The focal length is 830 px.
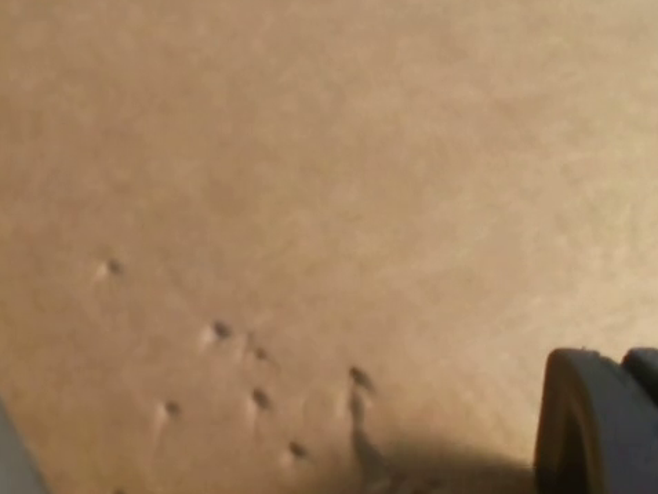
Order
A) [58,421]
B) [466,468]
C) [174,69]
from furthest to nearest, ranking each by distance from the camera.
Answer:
[174,69] → [466,468] → [58,421]

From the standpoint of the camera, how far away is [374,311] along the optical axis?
0.500 feet

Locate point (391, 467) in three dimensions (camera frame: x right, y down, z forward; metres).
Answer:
(0.010, 0.035, 0.135)

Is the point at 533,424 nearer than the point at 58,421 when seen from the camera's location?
No

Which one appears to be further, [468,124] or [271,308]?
[468,124]

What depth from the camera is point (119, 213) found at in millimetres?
142

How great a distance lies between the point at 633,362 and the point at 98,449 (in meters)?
0.074

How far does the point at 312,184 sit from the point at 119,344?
0.055 metres

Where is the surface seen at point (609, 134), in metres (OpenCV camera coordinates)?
(0.072, -0.029, 0.219)

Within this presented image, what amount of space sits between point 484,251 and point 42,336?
0.299 ft

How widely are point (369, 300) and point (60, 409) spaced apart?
59mm

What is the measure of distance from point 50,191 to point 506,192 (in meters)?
0.099

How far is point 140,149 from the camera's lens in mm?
153

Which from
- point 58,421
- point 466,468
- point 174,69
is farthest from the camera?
point 174,69

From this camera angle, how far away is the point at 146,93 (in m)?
0.162

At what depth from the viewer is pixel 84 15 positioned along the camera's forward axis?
0.168 meters

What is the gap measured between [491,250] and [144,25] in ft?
0.283

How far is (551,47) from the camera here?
0.764ft

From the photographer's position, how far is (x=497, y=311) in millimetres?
165

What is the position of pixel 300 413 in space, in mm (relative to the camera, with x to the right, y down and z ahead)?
(-5, 26, 133)

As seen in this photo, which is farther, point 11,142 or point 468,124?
point 468,124

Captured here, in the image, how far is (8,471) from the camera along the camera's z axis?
0.110 m

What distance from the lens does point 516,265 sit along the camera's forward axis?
17.5 cm
